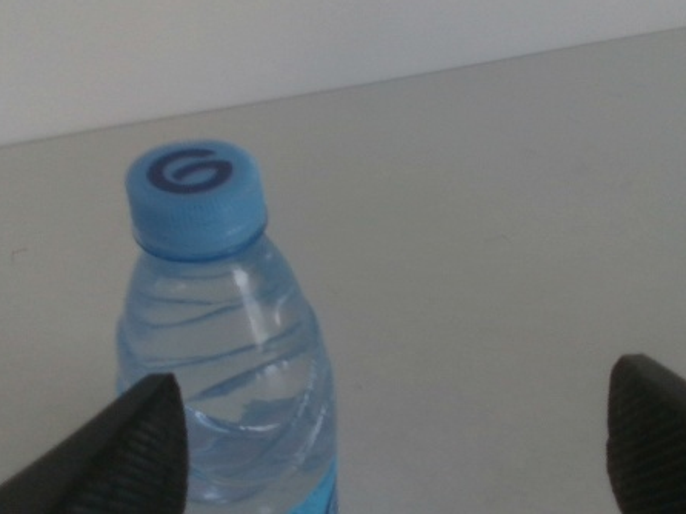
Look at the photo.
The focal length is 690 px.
how wide the blue cap is?
The blue cap: about 1 inch.
From where this photo was taken, how far away is the blue cap?
Maybe 6 inches.
